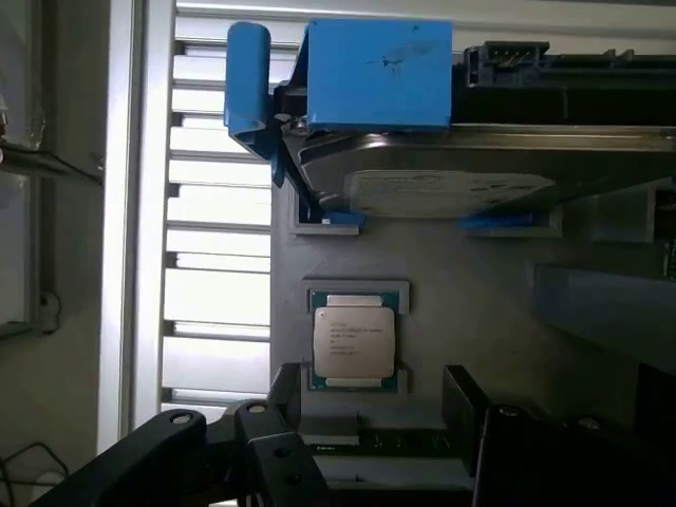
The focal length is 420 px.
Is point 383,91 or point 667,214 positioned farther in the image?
point 667,214

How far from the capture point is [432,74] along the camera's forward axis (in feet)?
0.24

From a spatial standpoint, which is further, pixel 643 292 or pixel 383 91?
pixel 643 292

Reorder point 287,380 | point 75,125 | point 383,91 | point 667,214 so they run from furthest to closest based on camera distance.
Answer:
1. point 75,125
2. point 667,214
3. point 287,380
4. point 383,91

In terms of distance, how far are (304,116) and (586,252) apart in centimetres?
20.4

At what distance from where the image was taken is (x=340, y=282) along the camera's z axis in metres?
0.22

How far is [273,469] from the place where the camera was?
3.06 inches

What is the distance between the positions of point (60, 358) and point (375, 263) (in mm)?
1154

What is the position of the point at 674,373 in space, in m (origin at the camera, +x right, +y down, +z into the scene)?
(0.102, 0.035, 0.125)

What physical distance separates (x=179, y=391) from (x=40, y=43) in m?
1.11

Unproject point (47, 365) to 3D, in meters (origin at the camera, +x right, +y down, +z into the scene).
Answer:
(-0.760, 0.282, 1.076)

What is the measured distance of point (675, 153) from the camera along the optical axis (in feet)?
0.28

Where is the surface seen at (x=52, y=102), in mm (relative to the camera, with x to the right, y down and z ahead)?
(-702, -383, 1013)

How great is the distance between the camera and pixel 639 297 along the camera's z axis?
14.0 cm

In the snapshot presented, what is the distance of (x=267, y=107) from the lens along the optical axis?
2.93 inches

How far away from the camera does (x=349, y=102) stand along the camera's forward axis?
0.241 ft

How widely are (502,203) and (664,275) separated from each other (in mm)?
122

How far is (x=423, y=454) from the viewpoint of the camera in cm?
21.0

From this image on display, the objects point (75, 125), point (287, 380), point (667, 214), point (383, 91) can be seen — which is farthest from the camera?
point (75, 125)

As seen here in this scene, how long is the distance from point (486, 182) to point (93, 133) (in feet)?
3.75

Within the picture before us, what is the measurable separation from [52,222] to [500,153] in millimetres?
1238

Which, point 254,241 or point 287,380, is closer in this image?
point 287,380

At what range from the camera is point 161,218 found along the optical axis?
0.24 metres
